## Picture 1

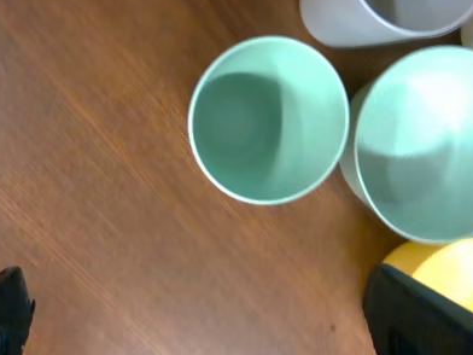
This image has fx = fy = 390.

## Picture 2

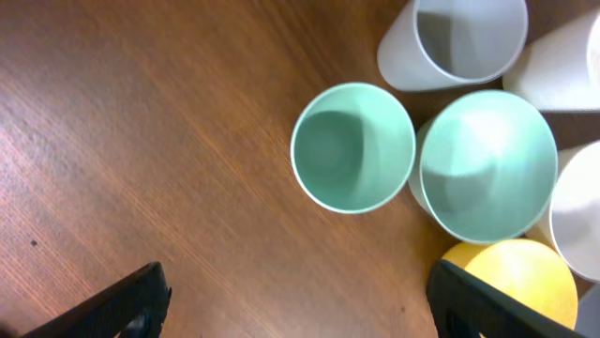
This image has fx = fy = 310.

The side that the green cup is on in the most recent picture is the right.
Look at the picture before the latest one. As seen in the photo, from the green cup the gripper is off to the left.
